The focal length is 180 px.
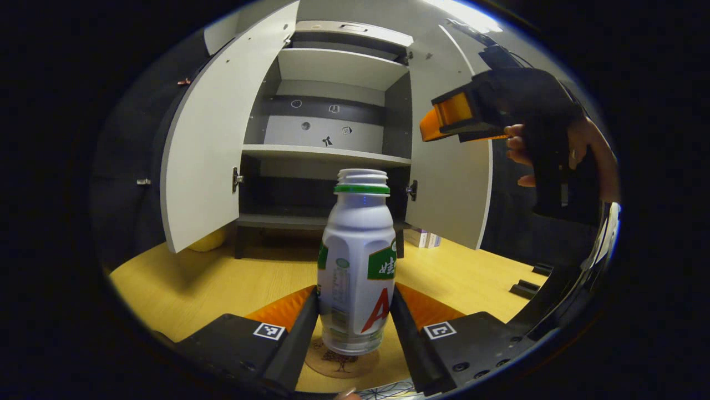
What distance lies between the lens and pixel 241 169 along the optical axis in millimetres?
411

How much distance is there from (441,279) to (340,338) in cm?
40.2

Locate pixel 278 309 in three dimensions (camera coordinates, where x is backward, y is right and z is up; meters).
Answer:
(-0.088, -0.049, -0.078)

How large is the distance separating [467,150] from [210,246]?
75.8cm

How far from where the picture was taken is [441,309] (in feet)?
0.275

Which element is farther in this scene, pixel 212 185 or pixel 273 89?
pixel 273 89

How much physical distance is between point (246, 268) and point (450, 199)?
544mm

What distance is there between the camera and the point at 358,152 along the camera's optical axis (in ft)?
1.460

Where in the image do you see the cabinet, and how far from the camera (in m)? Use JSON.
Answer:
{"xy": [332, 111], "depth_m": 0.662}

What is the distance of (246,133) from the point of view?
0.405 m

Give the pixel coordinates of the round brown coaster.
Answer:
(340, 361)

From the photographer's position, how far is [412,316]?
8.1 centimetres

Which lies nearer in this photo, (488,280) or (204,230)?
(204,230)

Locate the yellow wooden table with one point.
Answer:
[182,289]

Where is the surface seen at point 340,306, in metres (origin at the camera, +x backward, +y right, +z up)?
(-0.099, -0.009, -0.078)

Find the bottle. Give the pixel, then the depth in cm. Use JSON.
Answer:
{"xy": [358, 266], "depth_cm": 9.7}

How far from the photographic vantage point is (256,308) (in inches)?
9.64

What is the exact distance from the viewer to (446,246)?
0.643m

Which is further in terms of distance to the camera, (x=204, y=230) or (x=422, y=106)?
(x=422, y=106)

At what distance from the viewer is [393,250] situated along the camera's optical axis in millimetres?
110

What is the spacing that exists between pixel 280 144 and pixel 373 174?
0.669 metres
